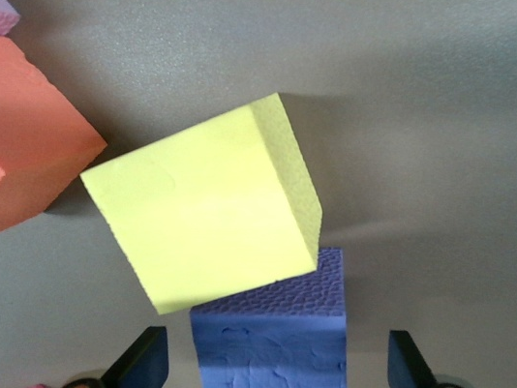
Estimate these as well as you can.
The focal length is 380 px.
> If a crop box centered on the blue block at pixel (270, 343) were slid until it was centered on the red block at pixel (44, 142), would it slide left or right? Return JSON.
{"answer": "left"}
> Looking from the bottom of the picture upward, is the red block at pixel (44, 142) seen earlier than the blue block at pixel (270, 343)? Return JSON.
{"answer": "no"}
> Would turning the camera right swing it away from or toward the red block at pixel (44, 142)? Return JSON.
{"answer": "away from"}
